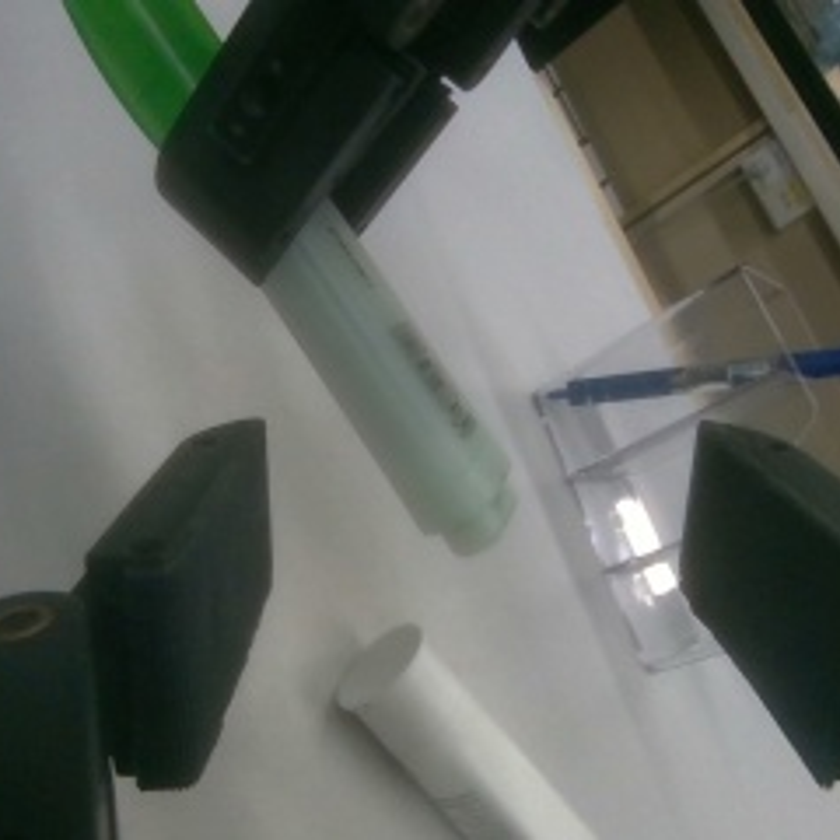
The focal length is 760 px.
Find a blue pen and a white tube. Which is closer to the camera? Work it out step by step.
Blue pen: at (733, 372), depth ≈ 27.6 cm
White tube: at (449, 736), depth ≈ 18.0 cm
Compare the depths: 18.0 < 27.6
Closer to the camera: white tube
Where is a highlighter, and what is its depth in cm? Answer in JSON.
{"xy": [397, 376], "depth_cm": 12.5}
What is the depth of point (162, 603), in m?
0.067
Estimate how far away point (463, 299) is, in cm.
33.1
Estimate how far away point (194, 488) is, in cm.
8.0
